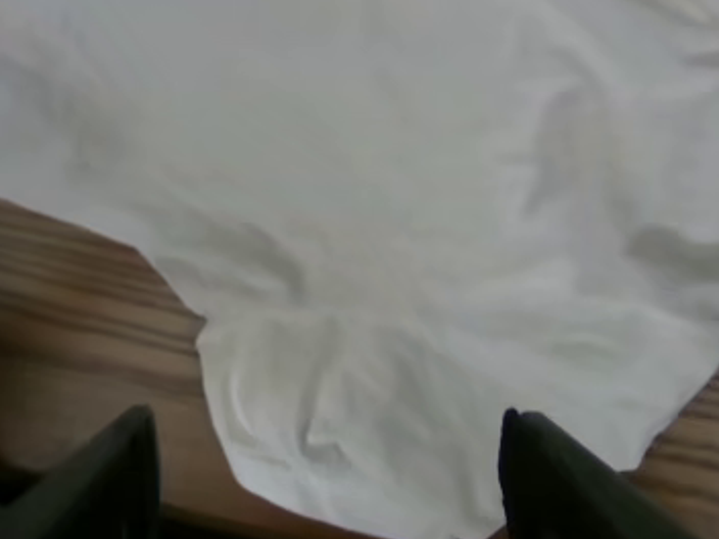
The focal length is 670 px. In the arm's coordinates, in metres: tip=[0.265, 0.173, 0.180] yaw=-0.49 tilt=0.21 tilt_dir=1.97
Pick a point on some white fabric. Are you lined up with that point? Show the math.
White fabric: at (466, 143)
Spot straight below the gripper: (424, 148)
Offset right in the image ≈ 0.017 m
Offset up in the image ≈ 0.002 m
Image right, in the arm's axes = (cos(yaw), sin(yaw)) = (cos(-0.49), sin(-0.49)) = (0.882, -0.471)
Image up, in the arm's axes = (-sin(yaw), cos(yaw)) = (0.471, 0.882)
Move = offset right × image right + offset up × image up = 0.017 × (0.882, -0.471) + 0.002 × (0.471, 0.882) = (0.016, -0.006) m
Goal = tip + move = (0.265, 0.173) + (0.016, -0.006) = (0.281, 0.167) m
Length of the move = √(0.016² + (-0.006)²) = 0.017 m
Lined up (within 0.02 m)? 0.017 < 0.02, so yes
